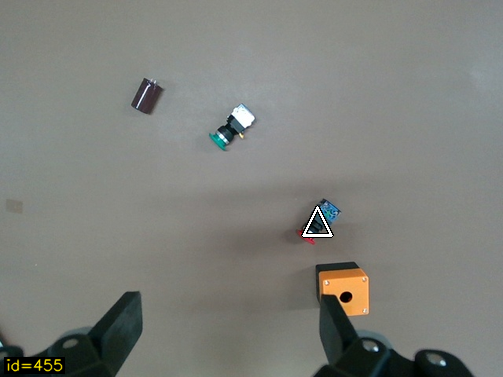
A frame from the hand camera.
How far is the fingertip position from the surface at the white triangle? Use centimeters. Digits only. 38.6
